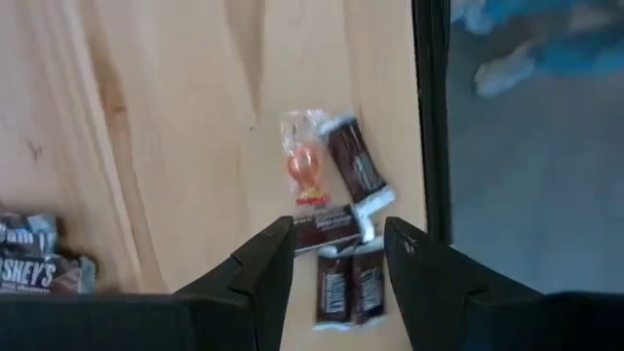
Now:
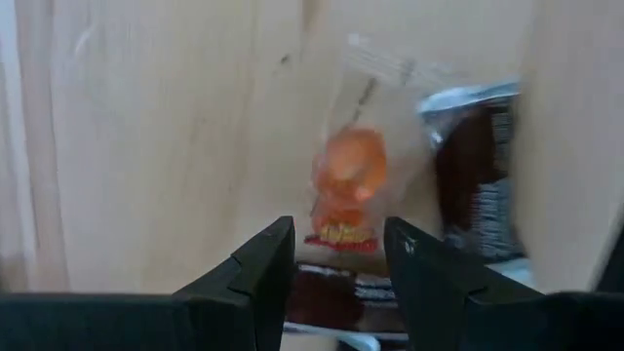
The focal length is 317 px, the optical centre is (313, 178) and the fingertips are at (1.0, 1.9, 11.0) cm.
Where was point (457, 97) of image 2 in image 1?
[331, 125]
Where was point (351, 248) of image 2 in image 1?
[317, 201]
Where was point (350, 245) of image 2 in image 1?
[316, 200]
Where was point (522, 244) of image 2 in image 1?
[383, 179]
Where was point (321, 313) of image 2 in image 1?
[306, 241]
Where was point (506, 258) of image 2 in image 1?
[378, 188]
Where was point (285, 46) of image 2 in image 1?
[249, 122]
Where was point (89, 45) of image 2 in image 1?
[153, 142]
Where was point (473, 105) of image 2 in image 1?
[338, 127]
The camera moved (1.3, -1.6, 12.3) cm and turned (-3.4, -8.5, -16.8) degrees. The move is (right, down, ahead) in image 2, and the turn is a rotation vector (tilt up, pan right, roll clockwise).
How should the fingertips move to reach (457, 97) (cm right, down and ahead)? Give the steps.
In image 1: (331, 125)
Lens distortion: small
With the camera's turn undone = (331, 125) rotated by (3.4, 8.5, 16.8) degrees = (397, 119)
Parallax in x = 397 - 457 = -60 px
Pixels from centre = 397 - 313 = 84 px
Depth = (focal length * move right - pixels from centre * move ahead) / parallax = (317 * 1.3 - 84 * 12.3) / (-60) = (412.1 - 1033.2) / (-60) = -621.1 / (-60) = 10.4 cm
Right of the camera = (x - centre x) * depth / focal length = (457 - 313) * 10.4 / 317 = 4.7 cm
Down from the camera = (y - centre y) * depth / focal length = (97 - 178) * 10.4 / 317 = -2.7 cm
Offset = (right, down, depth) - fingertips = (4.7, -2.7, 10.4) - (1.0, 1.9, 11.0) = (3.7, -4.6, -0.6) cm
Between the fingers? no
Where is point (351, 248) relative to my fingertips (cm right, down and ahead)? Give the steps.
In image 1: (317, 201)
Lens distortion: small
With the camera's turn undone = (317, 201) rotated by (3.4, 8.5, 16.8) degrees = (360, 190)
Parallax in y = 190 - 248 = -58 px
Pixels from centre = 190 - 178 = 12 px
Depth = (focal length * move down - pixels from centre * move ahead) / parallax = (317 * (-1.6) - 12 * 12.3) / (-58) = (-507.2 - 147.6) / (-58) = -654.8 / (-58) = 11.3 cm
Right of the camera = (x - centre x) * depth / focal length = (351 - 313) * 11.3 / 317 = 1.4 cm
Down from the camera = (y - centre y) * depth / focal length = (248 - 178) * 11.3 / 317 = 2.5 cm
Offset = (right, down, depth) - fingertips = (1.4, 2.5, 11.3) - (1.0, 1.9, 11.0) = (0.4, 0.6, 0.3) cm
Between the fingers? yes
